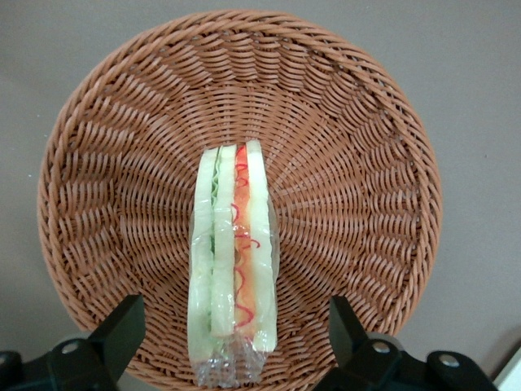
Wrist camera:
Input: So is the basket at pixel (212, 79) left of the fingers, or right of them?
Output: Going by the photo, left.
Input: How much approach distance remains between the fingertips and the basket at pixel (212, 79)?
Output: 11.3 cm ahead.
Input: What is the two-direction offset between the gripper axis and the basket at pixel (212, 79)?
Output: Shift 2.7 cm to the left and 13.2 cm up.
